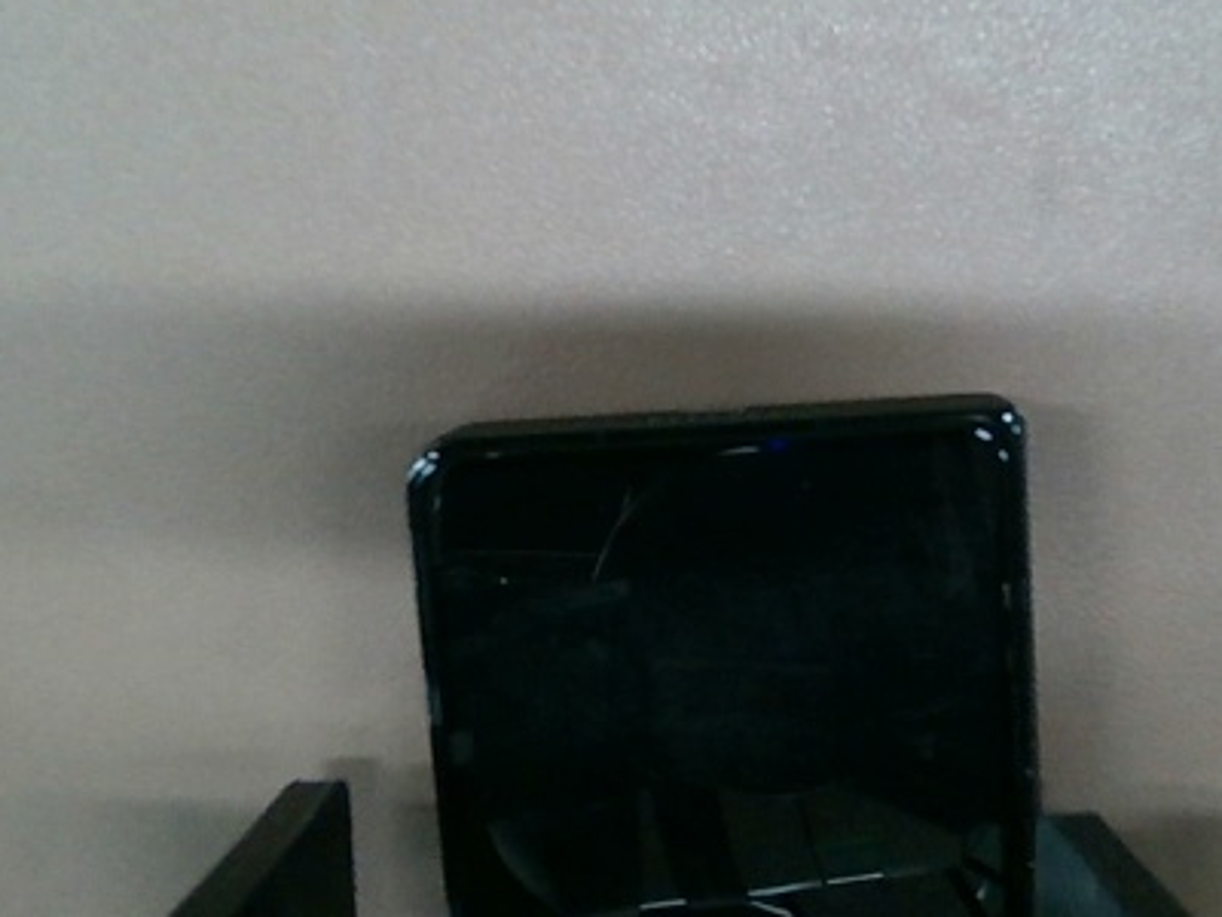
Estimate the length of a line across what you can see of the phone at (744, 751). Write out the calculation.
True span ≈ 6.8 cm
Endpoints: (434, 766), (1032, 739)
Span in pixels = √((1032 - 434)² + (766 - 739)²) = 599 px
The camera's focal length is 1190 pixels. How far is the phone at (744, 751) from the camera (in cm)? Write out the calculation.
Distance = focal length · true span / span in pixels = 1190 · 6.8 / 599 = 13.5 cm
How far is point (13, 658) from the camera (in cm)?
15.0
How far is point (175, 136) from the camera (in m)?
0.140
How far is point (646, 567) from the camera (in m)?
0.131
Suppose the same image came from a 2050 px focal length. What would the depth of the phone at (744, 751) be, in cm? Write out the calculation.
Distance = focal length · true span / span in pixels = 2050 · 6.8 / 599 = 23.3 cm
